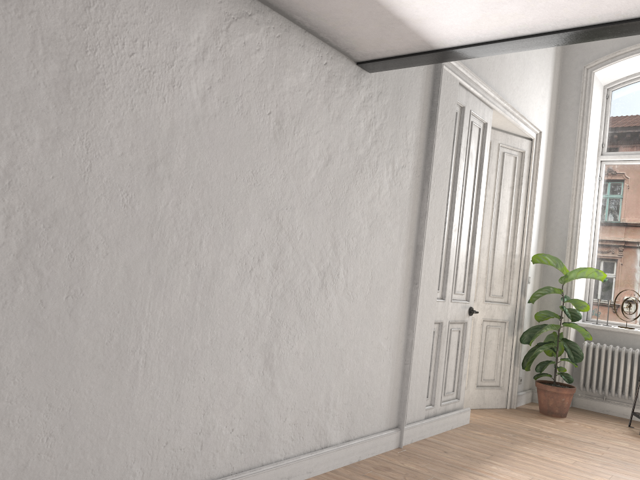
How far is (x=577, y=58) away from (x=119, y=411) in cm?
632

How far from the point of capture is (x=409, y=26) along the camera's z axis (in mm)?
2933

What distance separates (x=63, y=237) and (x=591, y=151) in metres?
6.06

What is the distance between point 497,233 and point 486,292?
611mm

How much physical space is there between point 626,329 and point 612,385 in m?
0.62

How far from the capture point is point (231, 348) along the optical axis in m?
2.83

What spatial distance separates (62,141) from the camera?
6.93 ft

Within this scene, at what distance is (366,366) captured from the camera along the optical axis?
150 inches

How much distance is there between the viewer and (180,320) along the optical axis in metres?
2.58

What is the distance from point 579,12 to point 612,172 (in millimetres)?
4712

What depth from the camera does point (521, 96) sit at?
5.76m

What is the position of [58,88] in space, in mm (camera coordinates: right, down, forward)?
(-936, -541, 2091)

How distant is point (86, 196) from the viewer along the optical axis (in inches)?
86.4

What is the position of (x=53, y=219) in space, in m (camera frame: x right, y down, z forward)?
(-0.96, -0.07, 2.10)

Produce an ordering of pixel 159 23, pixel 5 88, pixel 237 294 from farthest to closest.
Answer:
pixel 237 294, pixel 159 23, pixel 5 88

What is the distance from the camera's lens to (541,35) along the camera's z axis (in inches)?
112

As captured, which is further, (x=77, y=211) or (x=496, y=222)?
(x=496, y=222)

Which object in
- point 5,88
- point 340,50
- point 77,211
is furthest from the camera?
point 340,50

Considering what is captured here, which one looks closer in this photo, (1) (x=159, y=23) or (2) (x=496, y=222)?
(1) (x=159, y=23)

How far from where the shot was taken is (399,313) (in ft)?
13.5

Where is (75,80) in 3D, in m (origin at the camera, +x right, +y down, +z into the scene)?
(-0.89, -0.58, 2.14)

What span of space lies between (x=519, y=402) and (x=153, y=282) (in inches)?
193

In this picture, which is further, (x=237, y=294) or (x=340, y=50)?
(x=340, y=50)
